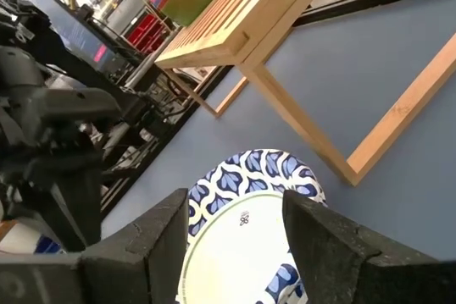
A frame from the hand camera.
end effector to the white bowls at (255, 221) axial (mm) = 131
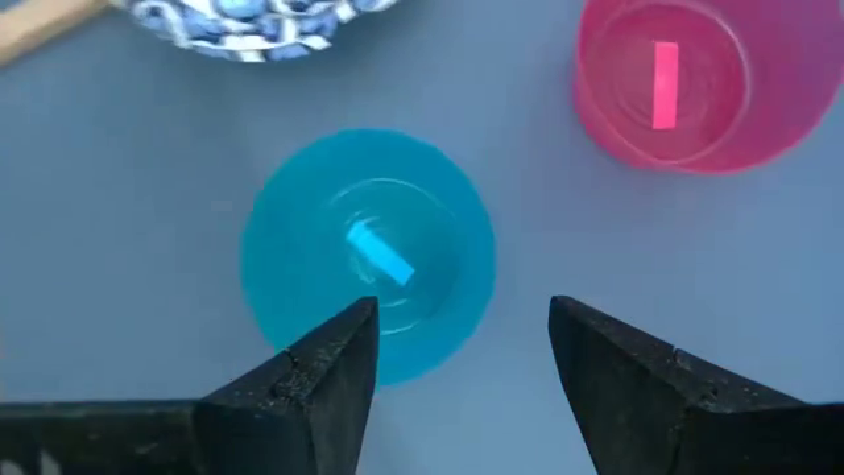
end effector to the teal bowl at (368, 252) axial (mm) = 138
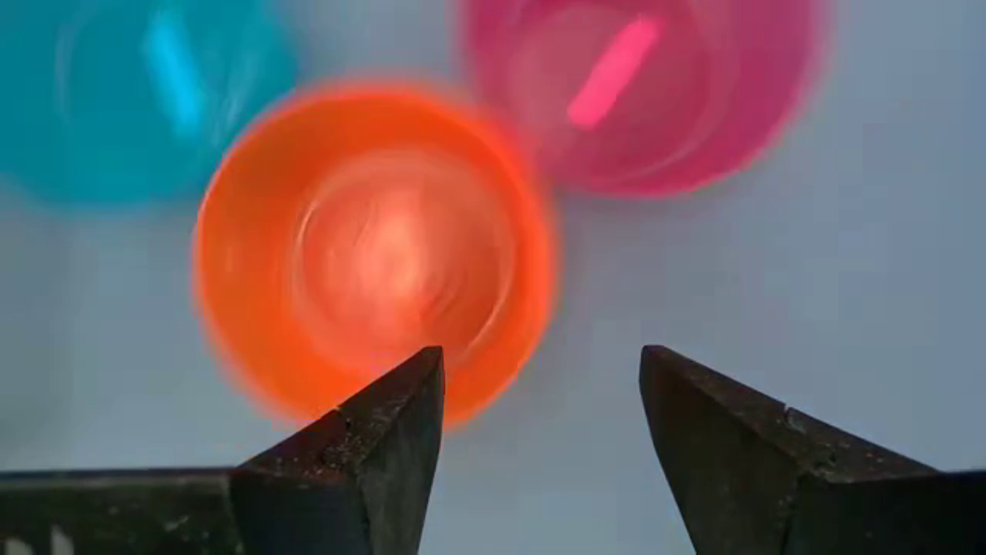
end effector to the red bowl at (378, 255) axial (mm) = 101
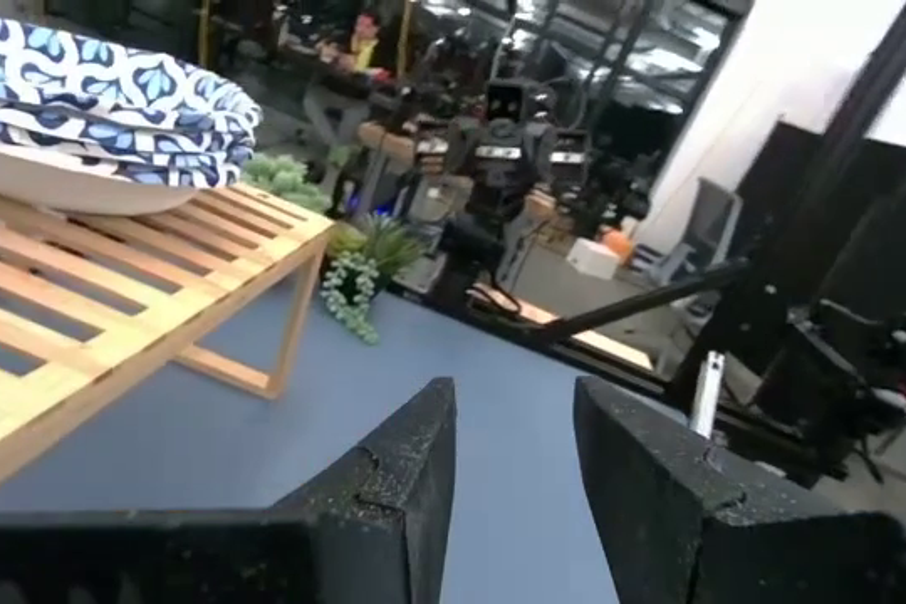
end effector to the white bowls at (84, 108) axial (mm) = 164
